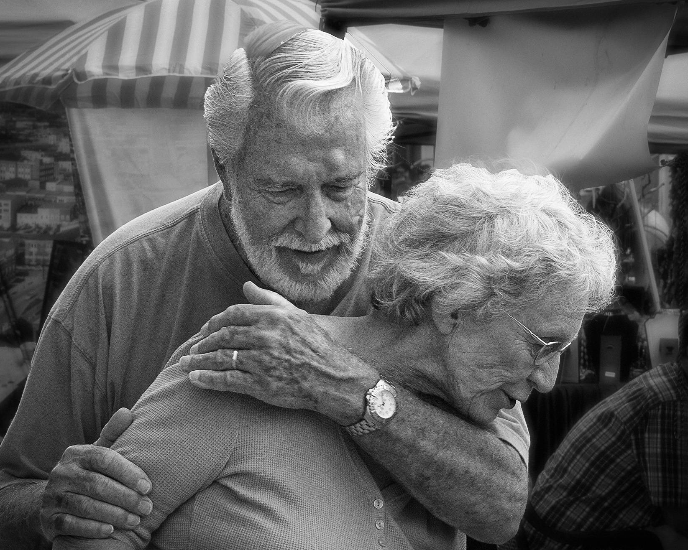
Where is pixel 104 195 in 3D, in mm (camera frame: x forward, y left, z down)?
(4343, 1318, -439)

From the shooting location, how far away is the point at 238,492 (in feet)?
4.41

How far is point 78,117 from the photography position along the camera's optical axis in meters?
4.27

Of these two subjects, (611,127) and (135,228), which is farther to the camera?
(611,127)

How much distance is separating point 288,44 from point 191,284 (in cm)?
57

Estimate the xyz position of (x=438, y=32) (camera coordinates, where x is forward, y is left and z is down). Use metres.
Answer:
(5.28, -0.63, -1.64)

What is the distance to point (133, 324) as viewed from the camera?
1.77m

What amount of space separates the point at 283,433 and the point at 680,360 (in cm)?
235

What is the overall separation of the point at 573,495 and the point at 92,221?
287 centimetres

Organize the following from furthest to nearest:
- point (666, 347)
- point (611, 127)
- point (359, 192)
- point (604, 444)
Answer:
point (666, 347), point (604, 444), point (611, 127), point (359, 192)

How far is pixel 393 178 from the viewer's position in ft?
22.7

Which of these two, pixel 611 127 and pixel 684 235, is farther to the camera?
pixel 684 235

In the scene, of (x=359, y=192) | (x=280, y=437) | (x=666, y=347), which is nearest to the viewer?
(x=280, y=437)

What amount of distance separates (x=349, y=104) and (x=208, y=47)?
260 centimetres

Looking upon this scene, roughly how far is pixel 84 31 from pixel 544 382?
361cm

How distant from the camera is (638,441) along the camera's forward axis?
122 inches

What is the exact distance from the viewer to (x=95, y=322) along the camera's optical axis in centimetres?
177

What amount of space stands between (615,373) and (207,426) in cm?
382

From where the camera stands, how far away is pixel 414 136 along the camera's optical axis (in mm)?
5877

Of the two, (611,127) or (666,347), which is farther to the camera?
(666,347)

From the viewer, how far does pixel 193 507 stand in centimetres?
136

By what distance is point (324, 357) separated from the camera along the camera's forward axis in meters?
1.42

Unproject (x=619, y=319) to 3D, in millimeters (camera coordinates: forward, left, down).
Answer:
(4769, -1678, 269)
